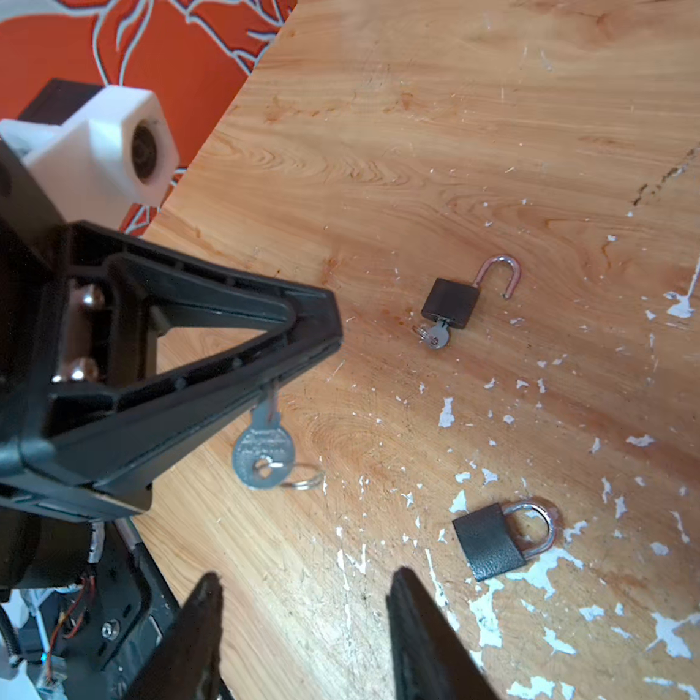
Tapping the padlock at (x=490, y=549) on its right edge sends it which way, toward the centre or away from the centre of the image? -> toward the centre
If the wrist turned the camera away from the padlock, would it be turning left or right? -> left
